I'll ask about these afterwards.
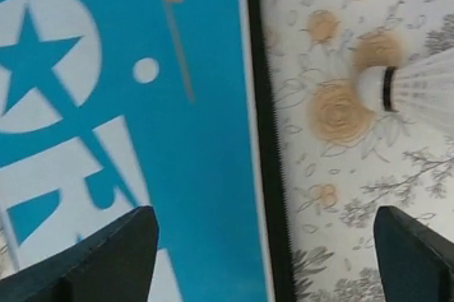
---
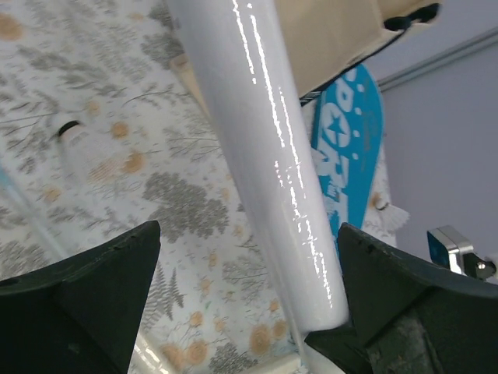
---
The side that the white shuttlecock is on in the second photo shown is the left.
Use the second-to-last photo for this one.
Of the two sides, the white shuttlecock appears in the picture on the right.
